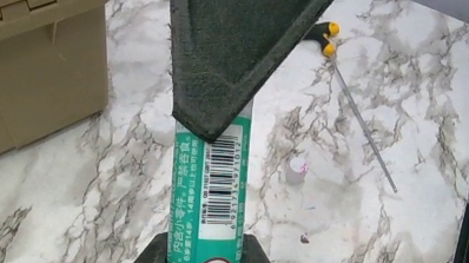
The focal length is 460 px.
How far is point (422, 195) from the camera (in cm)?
49.0
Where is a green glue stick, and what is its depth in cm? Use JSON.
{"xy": [209, 178], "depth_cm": 11.2}
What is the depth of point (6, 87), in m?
0.379
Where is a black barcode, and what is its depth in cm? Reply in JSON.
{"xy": [222, 155], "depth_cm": 11.2}
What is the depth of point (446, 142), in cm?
53.7
